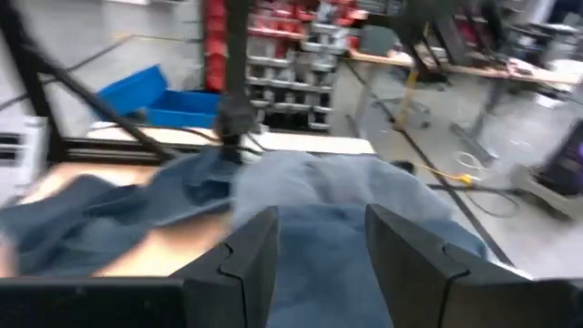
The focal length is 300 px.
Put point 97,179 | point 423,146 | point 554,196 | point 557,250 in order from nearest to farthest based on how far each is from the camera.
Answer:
point 97,179 < point 557,250 < point 554,196 < point 423,146

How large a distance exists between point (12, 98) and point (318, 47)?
2.67 m

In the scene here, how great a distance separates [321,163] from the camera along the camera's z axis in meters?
0.28

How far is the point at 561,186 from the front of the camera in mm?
2156

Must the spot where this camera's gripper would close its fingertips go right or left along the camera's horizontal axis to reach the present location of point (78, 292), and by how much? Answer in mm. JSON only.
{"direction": "left", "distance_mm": 36}

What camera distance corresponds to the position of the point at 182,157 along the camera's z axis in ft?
2.15

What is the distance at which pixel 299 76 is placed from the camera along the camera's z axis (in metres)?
2.31

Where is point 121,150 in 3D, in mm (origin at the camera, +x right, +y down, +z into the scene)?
(-396, -35, 673)

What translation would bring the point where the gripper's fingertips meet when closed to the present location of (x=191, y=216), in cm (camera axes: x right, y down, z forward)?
(-20.2, 7.6, 44.3)

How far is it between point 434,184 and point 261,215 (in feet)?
8.20

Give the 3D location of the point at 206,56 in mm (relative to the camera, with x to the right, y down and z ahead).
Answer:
(-748, -947, 2518)

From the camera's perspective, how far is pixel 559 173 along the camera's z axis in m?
2.15

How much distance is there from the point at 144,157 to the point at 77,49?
3911mm

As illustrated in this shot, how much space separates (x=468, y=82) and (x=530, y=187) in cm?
278.5

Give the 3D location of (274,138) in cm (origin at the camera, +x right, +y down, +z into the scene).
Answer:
(-5.1, -7.4, 80.6)

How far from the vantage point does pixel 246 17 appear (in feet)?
1.65

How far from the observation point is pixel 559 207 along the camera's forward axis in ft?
7.03

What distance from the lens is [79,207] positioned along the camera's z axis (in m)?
0.51

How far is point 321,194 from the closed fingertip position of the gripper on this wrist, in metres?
0.16

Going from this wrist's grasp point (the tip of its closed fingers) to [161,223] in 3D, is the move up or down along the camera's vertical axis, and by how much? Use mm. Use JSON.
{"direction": "down", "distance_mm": 81}

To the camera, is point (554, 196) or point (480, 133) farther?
point (480, 133)

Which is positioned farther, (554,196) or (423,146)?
(423,146)

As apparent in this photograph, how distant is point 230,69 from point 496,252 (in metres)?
1.98

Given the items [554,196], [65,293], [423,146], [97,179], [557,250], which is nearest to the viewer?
[65,293]

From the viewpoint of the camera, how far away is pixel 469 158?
106.61 inches

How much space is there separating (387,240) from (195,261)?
5.3cm
